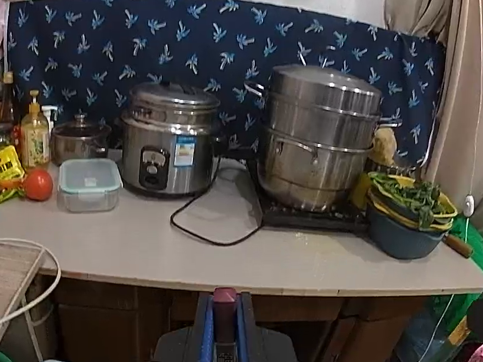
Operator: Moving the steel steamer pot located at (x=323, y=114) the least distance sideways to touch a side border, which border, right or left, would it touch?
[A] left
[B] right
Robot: B
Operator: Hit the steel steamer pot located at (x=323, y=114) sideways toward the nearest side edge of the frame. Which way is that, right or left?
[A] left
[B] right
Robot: B
